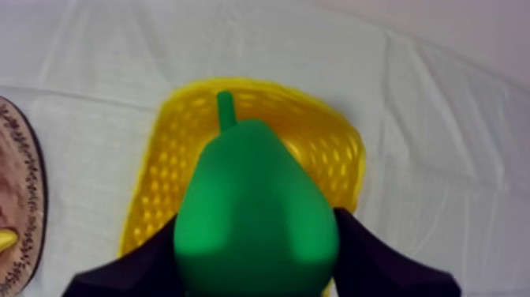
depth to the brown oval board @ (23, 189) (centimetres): 29
